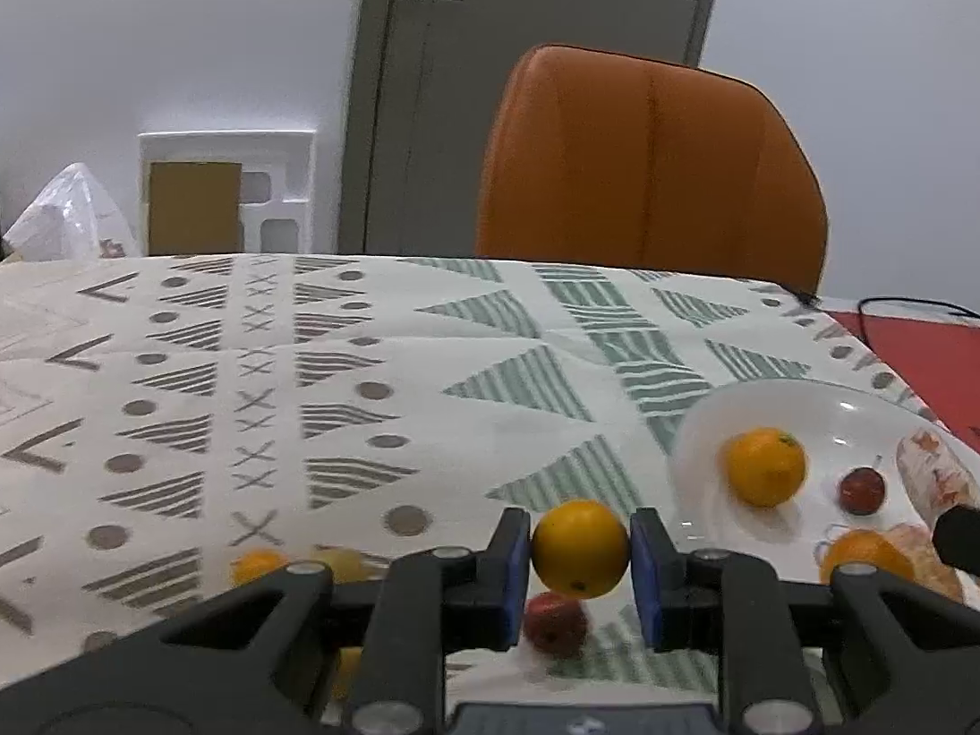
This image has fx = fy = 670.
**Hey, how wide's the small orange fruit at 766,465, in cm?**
From the image, the width of the small orange fruit at 766,465 is estimated at 3.9 cm.

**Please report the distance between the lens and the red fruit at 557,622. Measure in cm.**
Measured from the camera, the red fruit at 557,622 is 21.9 cm away.

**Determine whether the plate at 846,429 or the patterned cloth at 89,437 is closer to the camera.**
Between the patterned cloth at 89,437 and the plate at 846,429, the nearer to the camera turns out to be the patterned cloth.

